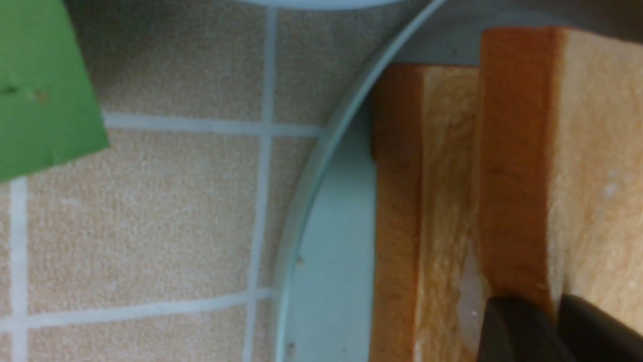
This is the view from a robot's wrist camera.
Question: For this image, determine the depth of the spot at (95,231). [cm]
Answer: about 10.9 cm

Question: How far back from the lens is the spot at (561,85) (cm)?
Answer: about 10.2 cm

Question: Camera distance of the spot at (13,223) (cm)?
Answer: about 10.2 cm

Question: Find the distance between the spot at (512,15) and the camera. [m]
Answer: about 0.158 m

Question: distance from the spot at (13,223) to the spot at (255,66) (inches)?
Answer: about 2.2 in

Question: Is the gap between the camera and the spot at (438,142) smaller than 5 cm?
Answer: no

